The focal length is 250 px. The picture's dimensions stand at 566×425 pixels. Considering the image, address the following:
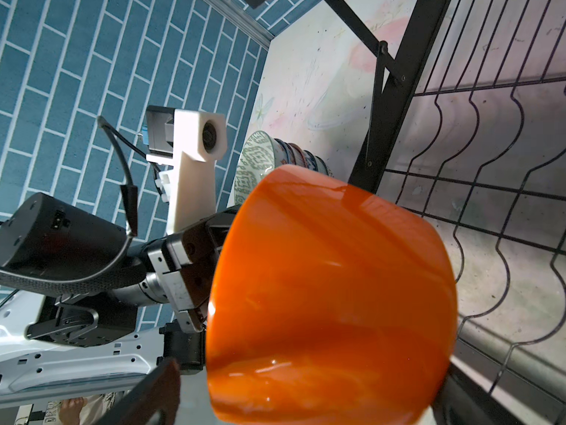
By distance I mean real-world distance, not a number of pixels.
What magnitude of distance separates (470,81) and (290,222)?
30.8cm

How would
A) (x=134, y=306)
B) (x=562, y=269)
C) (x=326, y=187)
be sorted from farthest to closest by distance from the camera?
(x=134, y=306), (x=562, y=269), (x=326, y=187)

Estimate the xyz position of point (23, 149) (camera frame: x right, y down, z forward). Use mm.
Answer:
(-542, -123, 576)

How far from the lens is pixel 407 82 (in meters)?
0.291

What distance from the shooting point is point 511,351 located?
0.620 ft

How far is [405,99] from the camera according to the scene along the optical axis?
11.62 inches

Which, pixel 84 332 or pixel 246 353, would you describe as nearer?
pixel 246 353

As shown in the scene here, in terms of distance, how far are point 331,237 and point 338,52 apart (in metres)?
0.520

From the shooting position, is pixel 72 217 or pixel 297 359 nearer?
pixel 297 359

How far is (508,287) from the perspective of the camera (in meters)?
0.200

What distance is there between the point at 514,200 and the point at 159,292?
31.5 cm

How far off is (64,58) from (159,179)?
61.1 cm

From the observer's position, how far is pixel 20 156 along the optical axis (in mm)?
575

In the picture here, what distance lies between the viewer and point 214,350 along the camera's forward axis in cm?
6.7

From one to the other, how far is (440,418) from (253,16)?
3.080 feet

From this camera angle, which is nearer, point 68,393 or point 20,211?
point 20,211

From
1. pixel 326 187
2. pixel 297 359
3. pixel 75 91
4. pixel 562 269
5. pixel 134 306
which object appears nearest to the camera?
pixel 297 359

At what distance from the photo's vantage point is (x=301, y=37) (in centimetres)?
63.5

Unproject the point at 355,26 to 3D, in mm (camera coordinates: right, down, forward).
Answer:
(66, -155, 228)

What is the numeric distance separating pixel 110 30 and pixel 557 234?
0.867 meters

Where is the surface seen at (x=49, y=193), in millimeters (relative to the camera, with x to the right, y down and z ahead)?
(-519, -38, 605)

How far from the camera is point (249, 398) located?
0.217 feet

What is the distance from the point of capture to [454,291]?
0.243 ft
